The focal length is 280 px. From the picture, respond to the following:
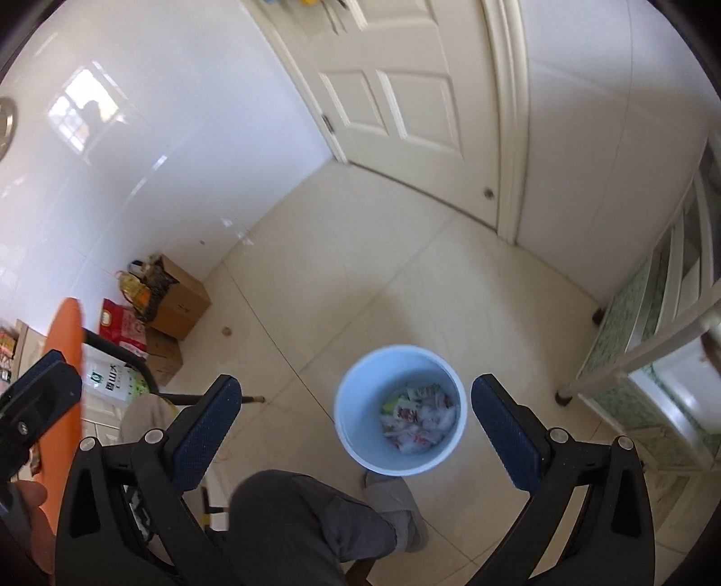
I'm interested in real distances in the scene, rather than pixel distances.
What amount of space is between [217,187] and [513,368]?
51.37 inches

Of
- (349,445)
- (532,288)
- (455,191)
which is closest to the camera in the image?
(349,445)

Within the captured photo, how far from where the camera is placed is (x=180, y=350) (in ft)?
3.62

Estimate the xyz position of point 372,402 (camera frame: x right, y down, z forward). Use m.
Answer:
(0.048, 0.250, 0.635)

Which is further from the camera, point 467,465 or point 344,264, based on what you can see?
point 344,264

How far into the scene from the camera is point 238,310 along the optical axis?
42.48 inches

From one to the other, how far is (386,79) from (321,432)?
3.483 feet

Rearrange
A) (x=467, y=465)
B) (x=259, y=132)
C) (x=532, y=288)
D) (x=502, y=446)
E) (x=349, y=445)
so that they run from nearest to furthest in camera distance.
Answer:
(x=502, y=446)
(x=349, y=445)
(x=467, y=465)
(x=532, y=288)
(x=259, y=132)

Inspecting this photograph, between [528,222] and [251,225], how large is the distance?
119.6 centimetres

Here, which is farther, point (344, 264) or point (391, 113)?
point (344, 264)

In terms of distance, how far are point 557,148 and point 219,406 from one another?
0.68m

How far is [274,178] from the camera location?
121.9cm

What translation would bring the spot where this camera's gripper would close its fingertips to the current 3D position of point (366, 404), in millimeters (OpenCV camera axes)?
(30, 210, 485)

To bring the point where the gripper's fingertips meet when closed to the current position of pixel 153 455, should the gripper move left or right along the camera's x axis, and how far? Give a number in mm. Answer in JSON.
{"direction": "left", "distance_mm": 59}

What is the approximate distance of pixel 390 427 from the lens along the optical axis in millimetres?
643

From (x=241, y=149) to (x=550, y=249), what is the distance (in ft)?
4.07

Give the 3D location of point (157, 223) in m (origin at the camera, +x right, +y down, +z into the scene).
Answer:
(-0.843, -0.320, 0.950)

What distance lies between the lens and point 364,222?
1.05 meters

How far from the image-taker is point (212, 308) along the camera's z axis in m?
1.14

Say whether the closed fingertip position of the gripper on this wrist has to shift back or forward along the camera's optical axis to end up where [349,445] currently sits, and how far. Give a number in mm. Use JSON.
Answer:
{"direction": "forward", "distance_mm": 338}

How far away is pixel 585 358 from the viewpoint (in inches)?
22.53

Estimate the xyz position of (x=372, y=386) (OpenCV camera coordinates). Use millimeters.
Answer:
(44, 198, 606)

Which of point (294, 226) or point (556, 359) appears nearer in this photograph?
point (556, 359)

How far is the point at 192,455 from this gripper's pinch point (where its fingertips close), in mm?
82

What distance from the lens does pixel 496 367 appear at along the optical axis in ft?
2.20

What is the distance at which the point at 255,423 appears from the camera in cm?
83.0

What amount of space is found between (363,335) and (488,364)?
1.260 feet
